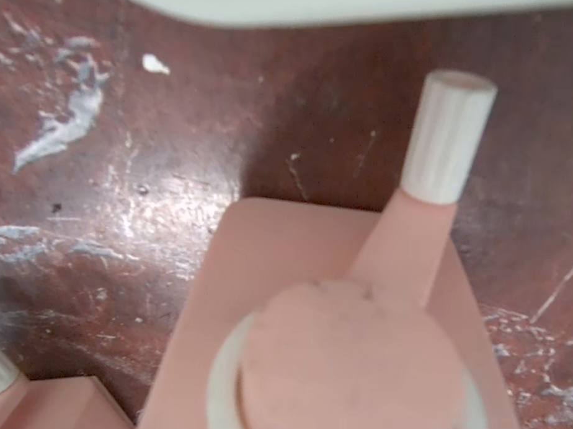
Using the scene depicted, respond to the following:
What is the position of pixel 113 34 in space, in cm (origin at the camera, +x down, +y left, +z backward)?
(-3.3, 3.5, -9.2)

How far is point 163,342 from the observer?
0.458 feet

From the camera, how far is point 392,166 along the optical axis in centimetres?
9.9

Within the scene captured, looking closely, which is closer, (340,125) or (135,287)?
(340,125)

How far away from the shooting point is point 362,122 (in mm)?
95

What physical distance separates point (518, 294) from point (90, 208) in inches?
4.68

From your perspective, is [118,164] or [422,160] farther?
[118,164]

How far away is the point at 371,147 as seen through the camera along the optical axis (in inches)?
3.82

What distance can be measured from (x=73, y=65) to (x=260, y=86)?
1.59 inches

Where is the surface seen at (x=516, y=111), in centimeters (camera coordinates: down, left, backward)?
(-2.0, -4.9, -8.9)

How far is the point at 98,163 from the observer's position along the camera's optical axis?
0.107m

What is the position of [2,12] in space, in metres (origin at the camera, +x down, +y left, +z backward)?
(-0.037, 0.057, -0.092)

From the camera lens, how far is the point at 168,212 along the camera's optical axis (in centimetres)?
11.2

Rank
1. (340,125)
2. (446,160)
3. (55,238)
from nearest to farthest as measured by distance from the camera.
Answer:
(446,160), (340,125), (55,238)

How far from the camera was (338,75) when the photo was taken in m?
0.090

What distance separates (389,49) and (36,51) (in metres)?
0.074

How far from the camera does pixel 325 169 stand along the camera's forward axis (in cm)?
10.1

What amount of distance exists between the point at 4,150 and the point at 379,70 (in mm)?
91

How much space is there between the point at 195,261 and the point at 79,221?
0.032 meters

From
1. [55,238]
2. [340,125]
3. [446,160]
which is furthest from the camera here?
[55,238]

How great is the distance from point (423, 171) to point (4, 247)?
0.388 ft

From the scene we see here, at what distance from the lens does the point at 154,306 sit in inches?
5.15

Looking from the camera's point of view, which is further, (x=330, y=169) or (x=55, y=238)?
(x=55, y=238)
